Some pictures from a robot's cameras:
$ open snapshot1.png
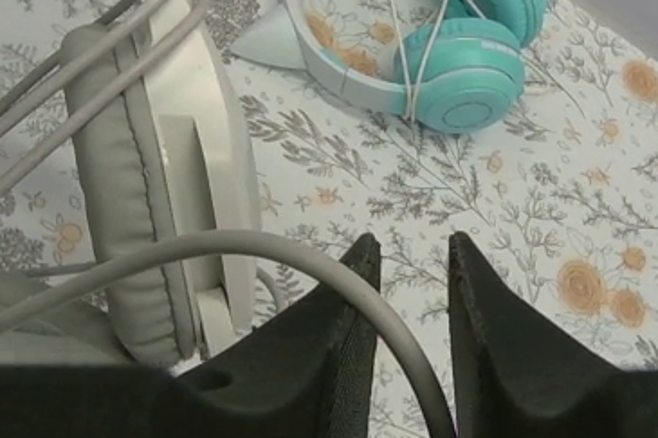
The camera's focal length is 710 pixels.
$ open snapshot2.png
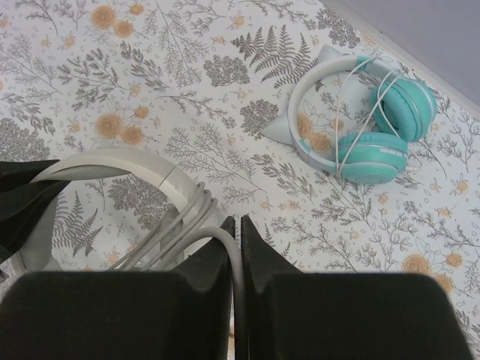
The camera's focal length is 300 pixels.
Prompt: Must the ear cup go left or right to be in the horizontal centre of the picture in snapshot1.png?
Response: right

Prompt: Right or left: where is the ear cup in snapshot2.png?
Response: right

